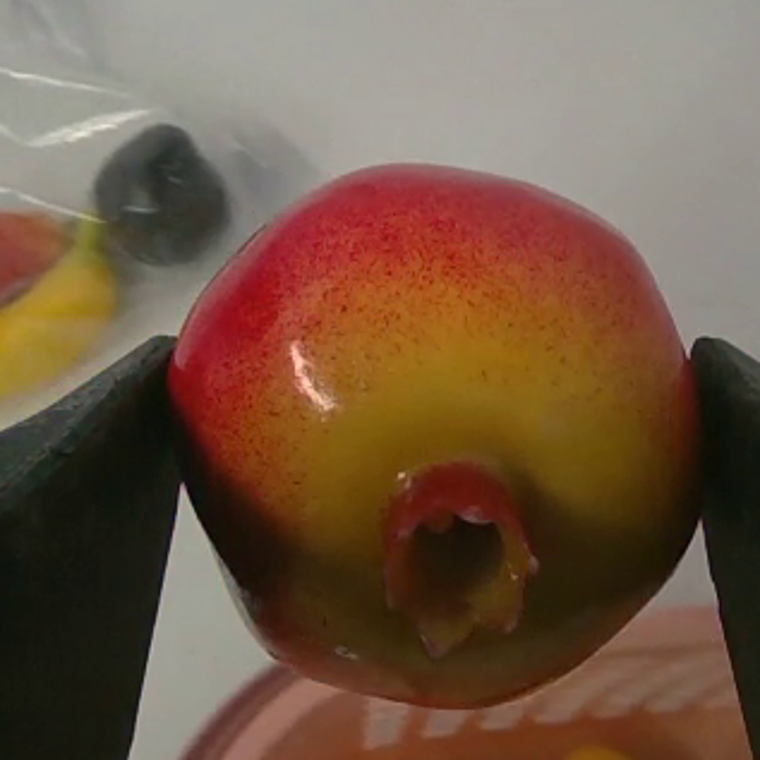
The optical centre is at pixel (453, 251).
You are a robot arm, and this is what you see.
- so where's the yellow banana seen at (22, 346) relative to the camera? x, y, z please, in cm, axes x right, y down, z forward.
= (-18.6, 4.1, 40.3)
